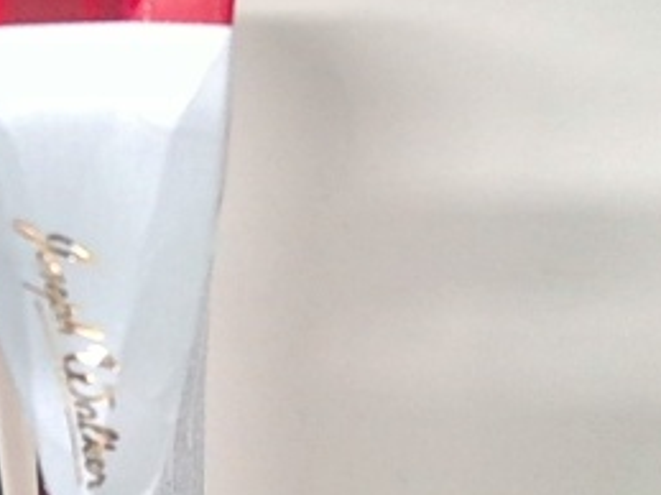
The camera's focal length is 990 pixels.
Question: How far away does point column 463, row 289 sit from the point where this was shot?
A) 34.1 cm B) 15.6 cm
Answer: A

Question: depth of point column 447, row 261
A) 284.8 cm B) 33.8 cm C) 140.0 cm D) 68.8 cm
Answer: B

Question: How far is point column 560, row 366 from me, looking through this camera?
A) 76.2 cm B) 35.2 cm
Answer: B

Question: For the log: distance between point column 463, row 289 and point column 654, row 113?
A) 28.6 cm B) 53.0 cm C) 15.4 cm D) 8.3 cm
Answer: D

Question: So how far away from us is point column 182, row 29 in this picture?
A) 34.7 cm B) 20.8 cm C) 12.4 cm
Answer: C

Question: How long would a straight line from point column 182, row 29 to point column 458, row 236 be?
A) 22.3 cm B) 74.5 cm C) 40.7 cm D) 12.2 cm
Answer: A

